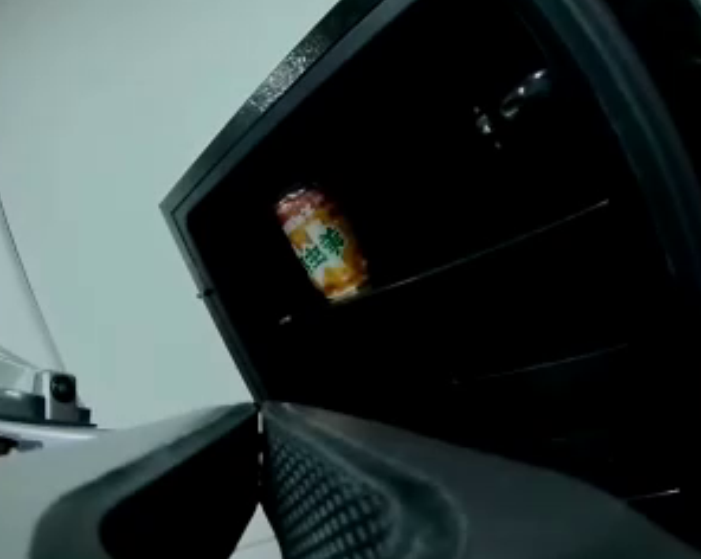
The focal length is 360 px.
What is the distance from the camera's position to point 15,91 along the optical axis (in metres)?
0.76

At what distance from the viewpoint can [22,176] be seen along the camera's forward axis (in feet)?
2.65

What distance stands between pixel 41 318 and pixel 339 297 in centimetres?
107.9

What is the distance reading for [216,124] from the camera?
904mm

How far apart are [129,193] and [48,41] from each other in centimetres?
68.4

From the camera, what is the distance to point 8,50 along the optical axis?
0.74 meters

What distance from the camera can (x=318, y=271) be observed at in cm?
32.9

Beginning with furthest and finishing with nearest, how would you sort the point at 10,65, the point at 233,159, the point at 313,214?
the point at 10,65, the point at 313,214, the point at 233,159

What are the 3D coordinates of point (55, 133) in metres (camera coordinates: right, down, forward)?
(-0.914, -0.436, 0.812)

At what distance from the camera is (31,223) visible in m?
0.83

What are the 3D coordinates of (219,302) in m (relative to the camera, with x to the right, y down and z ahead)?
(-0.125, 0.024, 0.331)

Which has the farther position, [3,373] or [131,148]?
[131,148]

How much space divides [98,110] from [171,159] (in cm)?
31.2

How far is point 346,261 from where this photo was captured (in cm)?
32.9

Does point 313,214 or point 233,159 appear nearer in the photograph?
point 233,159

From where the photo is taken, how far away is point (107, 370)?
0.91 metres

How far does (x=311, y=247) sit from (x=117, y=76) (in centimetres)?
102.3
